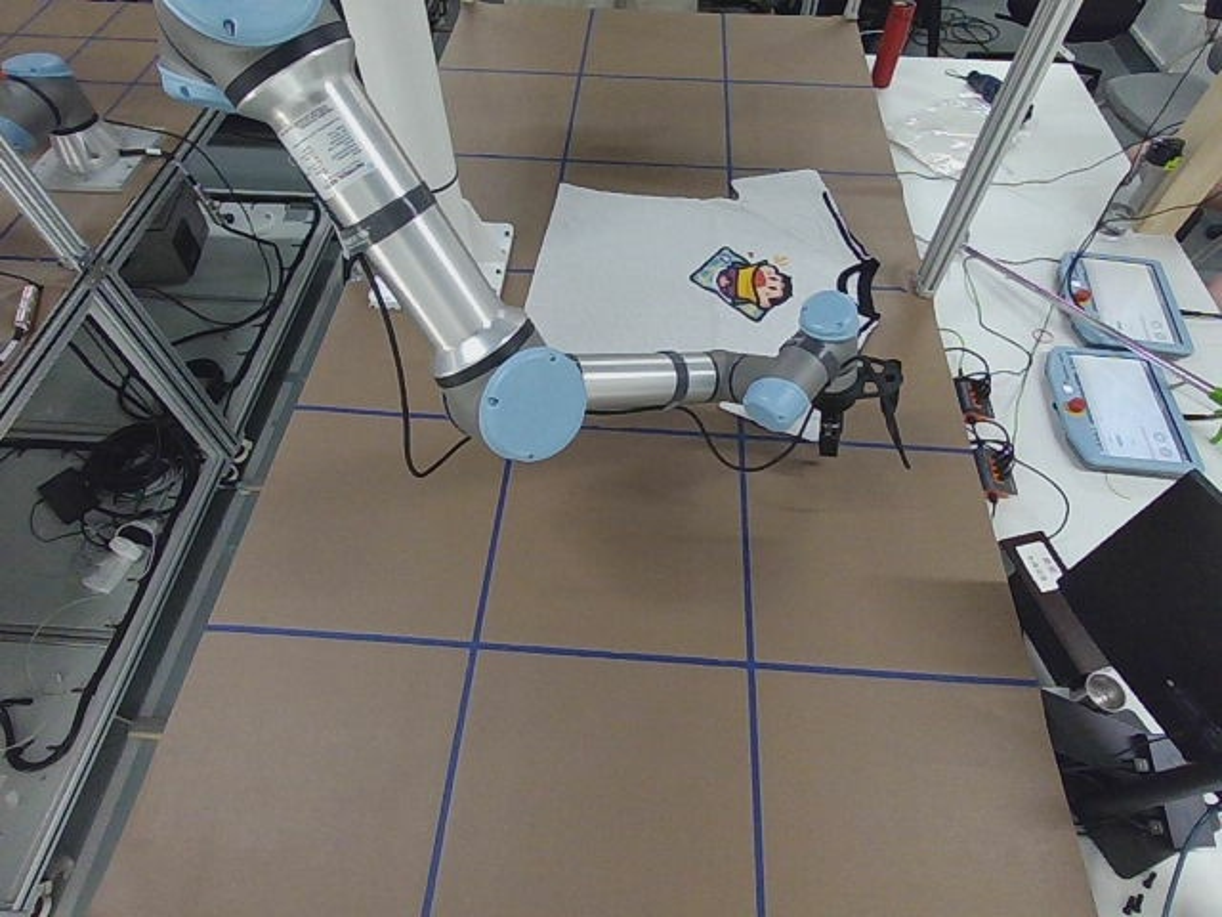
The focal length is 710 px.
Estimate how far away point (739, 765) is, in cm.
93.0
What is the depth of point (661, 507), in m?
1.15
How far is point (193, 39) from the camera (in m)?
0.54
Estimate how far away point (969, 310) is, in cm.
156.5
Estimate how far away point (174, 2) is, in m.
0.51
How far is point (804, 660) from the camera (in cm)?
101.2
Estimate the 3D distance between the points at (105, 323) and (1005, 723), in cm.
192.9
